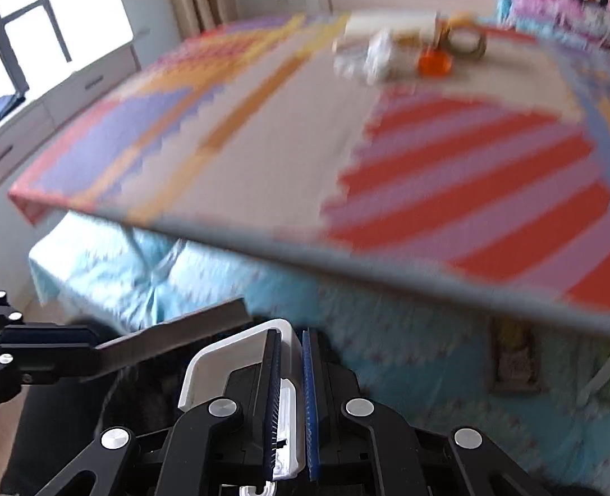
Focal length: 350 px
The spot at pixel (473, 71): more than 20 centimeters from the lens or not? Yes or no? -> Yes.
Which is further off, the spot at pixel (118, 80) or the spot at pixel (399, 279)? -> The spot at pixel (118, 80).
Estimate depth: the spot at pixel (21, 163). -> 104.7 centimeters.
Depth reading at the spot at pixel (275, 304)? -> 45.5 centimeters.
In this image, which is closer: the spot at pixel (504, 288) or the spot at pixel (56, 256)? -> The spot at pixel (504, 288).
